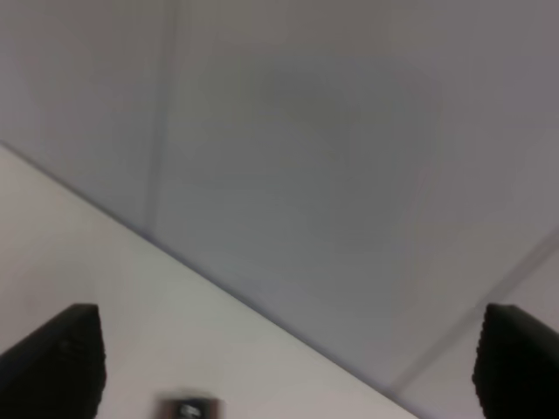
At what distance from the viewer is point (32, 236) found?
0.66 m

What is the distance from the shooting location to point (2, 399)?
79 mm

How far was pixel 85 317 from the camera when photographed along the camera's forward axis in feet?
0.36

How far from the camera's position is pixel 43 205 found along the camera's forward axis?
695 mm

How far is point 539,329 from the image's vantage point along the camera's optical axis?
0.10 metres

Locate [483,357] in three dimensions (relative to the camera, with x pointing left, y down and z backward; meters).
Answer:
(-0.045, 0.032, -0.118)

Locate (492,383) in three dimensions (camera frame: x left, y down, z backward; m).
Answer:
(-0.045, 0.037, -0.114)

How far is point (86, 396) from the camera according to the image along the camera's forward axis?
4.34 inches

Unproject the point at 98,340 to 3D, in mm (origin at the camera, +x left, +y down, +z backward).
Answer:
(40, 29, -117)

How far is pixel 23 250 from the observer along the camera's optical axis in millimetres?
644

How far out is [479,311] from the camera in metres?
0.45

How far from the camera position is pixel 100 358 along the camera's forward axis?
119 mm
